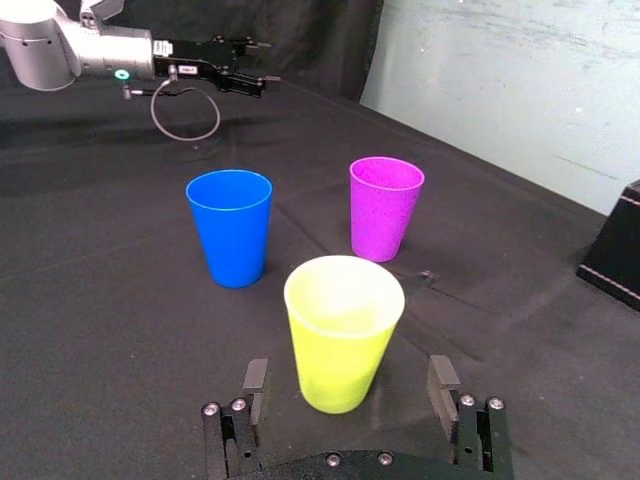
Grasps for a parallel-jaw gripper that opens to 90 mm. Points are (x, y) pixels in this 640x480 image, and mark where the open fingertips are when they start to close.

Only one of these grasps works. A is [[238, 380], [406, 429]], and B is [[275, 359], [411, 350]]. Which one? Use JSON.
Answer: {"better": "B", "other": "slips"}

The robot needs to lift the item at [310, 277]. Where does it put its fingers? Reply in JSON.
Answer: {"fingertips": [[266, 319], [415, 341]]}

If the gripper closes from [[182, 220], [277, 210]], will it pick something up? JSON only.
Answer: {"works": true}

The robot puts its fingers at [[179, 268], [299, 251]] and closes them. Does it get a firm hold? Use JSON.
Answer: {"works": false, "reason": "slips"}

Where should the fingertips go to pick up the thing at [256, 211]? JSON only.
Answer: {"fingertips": [[177, 225], [285, 217]]}

